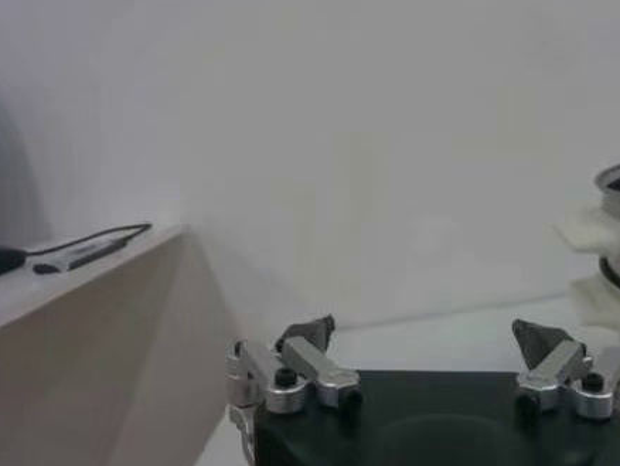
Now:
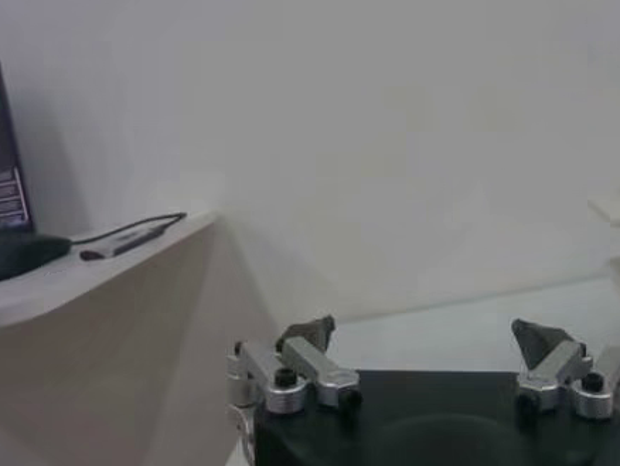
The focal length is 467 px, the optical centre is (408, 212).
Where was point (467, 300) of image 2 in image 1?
[438, 317]
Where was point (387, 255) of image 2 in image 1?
[357, 270]
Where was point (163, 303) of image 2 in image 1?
[126, 316]
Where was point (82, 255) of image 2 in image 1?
[36, 269]
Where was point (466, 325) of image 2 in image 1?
[435, 342]
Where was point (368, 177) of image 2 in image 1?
[340, 192]
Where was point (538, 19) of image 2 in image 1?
[511, 39]
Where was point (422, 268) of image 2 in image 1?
[393, 284]
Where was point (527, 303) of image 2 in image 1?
[496, 321]
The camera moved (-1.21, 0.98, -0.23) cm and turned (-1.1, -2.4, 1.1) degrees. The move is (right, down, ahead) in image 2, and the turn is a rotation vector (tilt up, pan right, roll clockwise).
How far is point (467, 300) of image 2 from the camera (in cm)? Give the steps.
Match in image 1: (438, 317)
Lens distortion: small
Without the rotation = (438, 317) rotated by (1.1, 2.4, -1.1) degrees = (459, 307)
Parallax in x = 459 − 467 = -8 px, too small to triangulate
Estimated depth ≈ 69.5 cm
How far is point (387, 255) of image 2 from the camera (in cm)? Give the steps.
Match in image 1: (357, 270)
Lens distortion: small
Without the rotation = (357, 270) rotated by (1.1, 2.4, -1.1) degrees = (378, 261)
Parallax in x = 378 − 387 = -9 px, too small to triangulate
Estimated depth ≈ 69.5 cm
